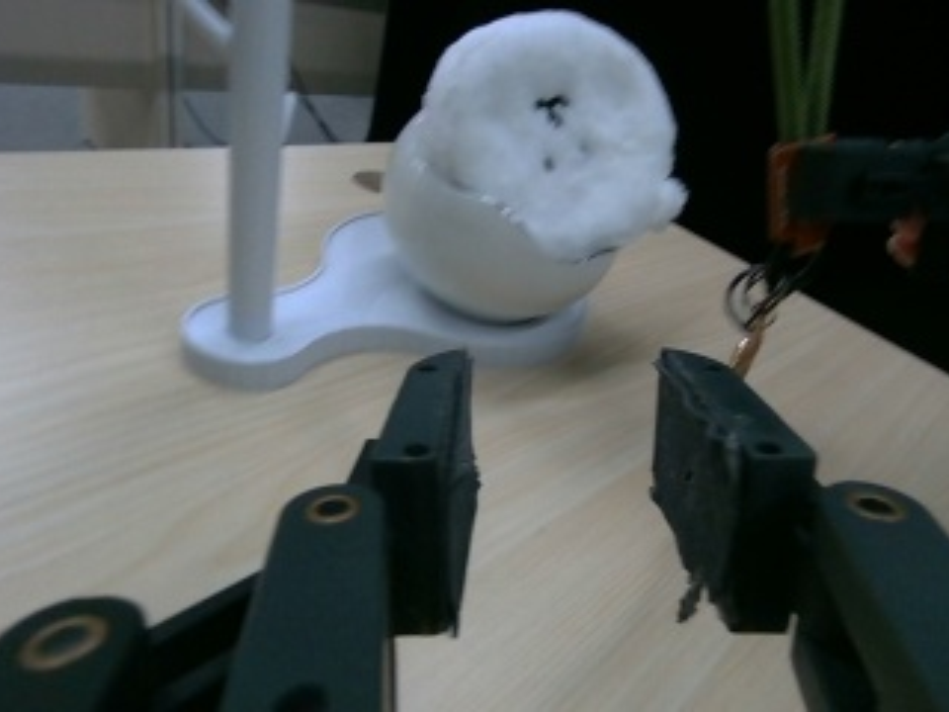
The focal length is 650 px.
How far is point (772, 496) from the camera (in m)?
0.071
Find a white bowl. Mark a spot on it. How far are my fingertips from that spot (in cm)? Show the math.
Where the fingertips would meet: at (570, 399), depth ≈ 11.4 cm
White bowl: at (475, 259), depth ≈ 31.3 cm
Ahead = object depth - fingertip depth = 31.3 - 11.4 = 19.9 cm
Right of the fingertips ≈ -2.9 cm
Down from the fingertips ≈ -5.4 cm
Distance = sqrt(ahead^2 + right^2 + down^2) = sqrt(19.9^2 + (-2.9)^2 + (-5.4)^2) = 20.8 cm
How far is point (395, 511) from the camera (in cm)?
7.4
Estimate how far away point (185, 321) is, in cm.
29.1
